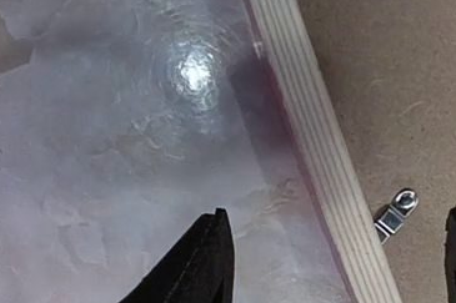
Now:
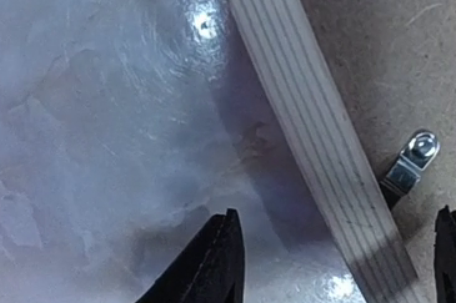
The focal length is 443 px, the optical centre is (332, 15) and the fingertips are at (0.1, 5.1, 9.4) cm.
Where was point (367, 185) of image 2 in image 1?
[367, 223]
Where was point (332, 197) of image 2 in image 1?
[342, 230]
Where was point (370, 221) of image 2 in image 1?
[367, 249]
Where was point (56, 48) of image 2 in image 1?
[136, 114]
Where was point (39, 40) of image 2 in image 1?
[122, 106]
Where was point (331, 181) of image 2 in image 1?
[341, 218]
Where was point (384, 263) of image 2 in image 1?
[376, 282]
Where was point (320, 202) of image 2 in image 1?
[332, 233]
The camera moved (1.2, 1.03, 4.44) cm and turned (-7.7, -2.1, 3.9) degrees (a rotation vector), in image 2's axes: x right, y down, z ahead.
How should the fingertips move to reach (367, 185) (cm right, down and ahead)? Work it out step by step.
Same point in image 1: (367, 223)
Lens distortion: too large to triangulate
Depth ≈ 9.2 cm
Right of the camera ≈ 0.8 cm
Down from the camera ≈ 3.7 cm
Offset = (right, down, depth) − fingertips = (0.8, 3.7, 9.2) − (0.1, 5.1, 9.4) = (0.7, -1.4, -0.2) cm
Would the fingertips close on that exact spot? maybe
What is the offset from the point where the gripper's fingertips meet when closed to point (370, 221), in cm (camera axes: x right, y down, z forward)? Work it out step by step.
Same point in image 1: (367, 249)
Lens distortion: too large to triangulate
Depth ≈ 9.2 cm
Right of the camera ≈ 0.9 cm
Down from the camera ≈ 4.7 cm
Offset = (right, down, depth) − fingertips = (0.9, 4.7, 9.2) − (0.1, 5.1, 9.4) = (0.8, -0.4, -0.2) cm
Would the fingertips close on that exact spot? yes
